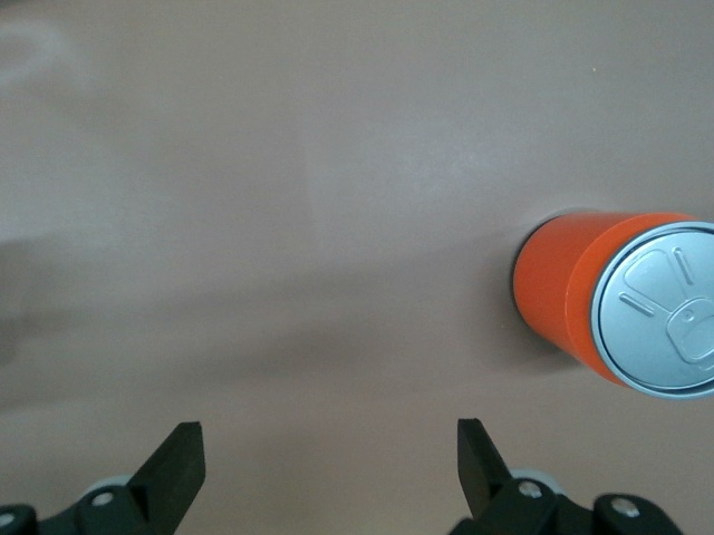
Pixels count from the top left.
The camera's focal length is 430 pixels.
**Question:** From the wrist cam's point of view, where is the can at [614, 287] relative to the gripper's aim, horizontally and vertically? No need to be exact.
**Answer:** 241 millimetres to the right and 18 millimetres up

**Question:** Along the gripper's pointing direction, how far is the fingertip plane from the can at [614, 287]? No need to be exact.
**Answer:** ~222 millimetres

